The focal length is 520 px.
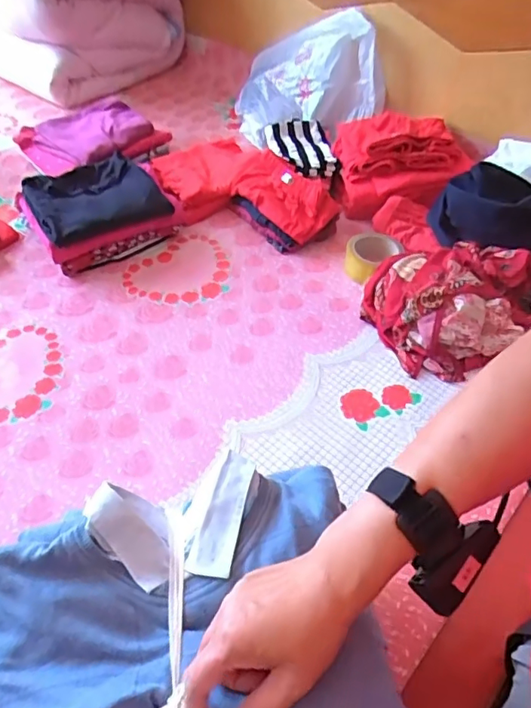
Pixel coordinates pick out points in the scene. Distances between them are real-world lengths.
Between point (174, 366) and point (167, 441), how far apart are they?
0.418 feet

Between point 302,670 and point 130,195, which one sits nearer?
point 302,670

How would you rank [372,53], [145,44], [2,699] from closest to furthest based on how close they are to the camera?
[2,699]
[372,53]
[145,44]

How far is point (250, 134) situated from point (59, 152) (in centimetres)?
41.7

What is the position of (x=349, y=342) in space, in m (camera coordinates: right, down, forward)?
(0.131, -0.018, 0.819)

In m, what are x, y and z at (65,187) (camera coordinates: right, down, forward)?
(-0.346, -0.288, 0.909)

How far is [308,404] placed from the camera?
730 mm

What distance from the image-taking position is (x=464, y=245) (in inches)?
33.16

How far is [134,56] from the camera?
129.6cm

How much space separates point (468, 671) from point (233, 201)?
0.817m

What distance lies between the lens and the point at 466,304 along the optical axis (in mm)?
768

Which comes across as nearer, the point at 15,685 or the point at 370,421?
the point at 15,685

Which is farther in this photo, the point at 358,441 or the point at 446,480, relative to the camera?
the point at 358,441

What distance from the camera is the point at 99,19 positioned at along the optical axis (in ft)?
3.868

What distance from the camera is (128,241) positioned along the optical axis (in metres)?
0.899

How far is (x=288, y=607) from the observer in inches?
13.41

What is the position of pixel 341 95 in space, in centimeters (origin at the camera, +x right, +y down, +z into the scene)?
(15.9, -54.2, 110.0)

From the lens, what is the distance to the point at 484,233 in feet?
2.736

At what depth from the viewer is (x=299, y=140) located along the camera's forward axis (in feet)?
3.570

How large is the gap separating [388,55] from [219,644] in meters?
1.067

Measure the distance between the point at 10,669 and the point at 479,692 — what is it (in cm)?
48.0

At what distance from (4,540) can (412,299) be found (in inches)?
24.09

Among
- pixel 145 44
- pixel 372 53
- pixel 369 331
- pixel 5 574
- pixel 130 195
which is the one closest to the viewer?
pixel 5 574
